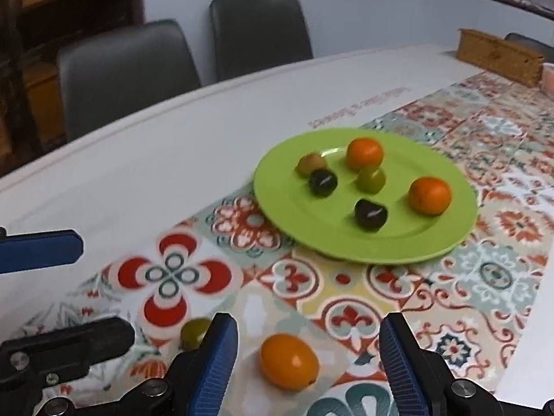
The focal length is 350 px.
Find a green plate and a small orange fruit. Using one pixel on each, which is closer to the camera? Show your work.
Green plate: pixel (317, 223), depth ≈ 29.5 cm
Small orange fruit: pixel (289, 361), depth ≈ 18.4 cm
Comparison: 18.4 < 29.5
Closer: small orange fruit
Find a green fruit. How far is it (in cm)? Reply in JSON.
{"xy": [370, 179], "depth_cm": 33.0}
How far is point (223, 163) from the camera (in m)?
0.383
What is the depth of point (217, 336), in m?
0.104
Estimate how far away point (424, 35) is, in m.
1.734
